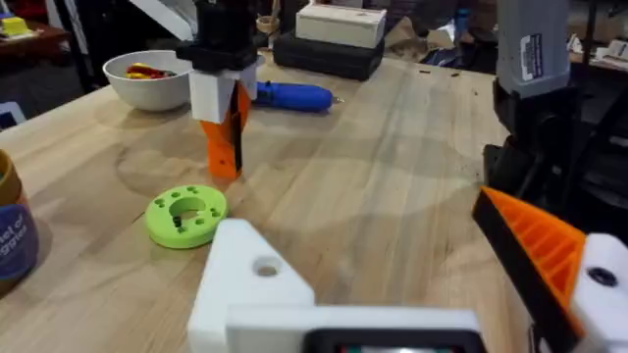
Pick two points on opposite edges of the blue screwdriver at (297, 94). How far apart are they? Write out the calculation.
True size ≈ 4.4 cm
Endpoints: (296, 109), (298, 84)
Apparent size = √((298 - 296)² + (109 - 84)²) = 25 px
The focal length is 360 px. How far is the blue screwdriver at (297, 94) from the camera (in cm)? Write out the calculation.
Distance = focal length × true size / apparent size = 360 × 4.4 / 25 = 63.4 cm
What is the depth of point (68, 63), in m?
3.291
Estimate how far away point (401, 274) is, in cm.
36.0
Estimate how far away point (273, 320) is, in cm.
10.0
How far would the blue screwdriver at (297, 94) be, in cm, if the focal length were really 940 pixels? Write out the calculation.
Distance = focal length × true size / apparent size = 940 × 4.4 / 25 = 165.4 cm
